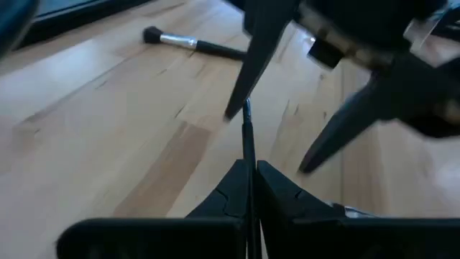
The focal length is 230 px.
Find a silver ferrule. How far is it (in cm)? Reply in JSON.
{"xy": [185, 42], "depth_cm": 28.5}
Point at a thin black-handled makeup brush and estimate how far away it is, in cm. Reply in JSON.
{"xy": [155, 37], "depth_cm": 28.4}
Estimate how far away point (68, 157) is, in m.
0.154
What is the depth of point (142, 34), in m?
0.283
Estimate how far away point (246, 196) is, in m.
0.072
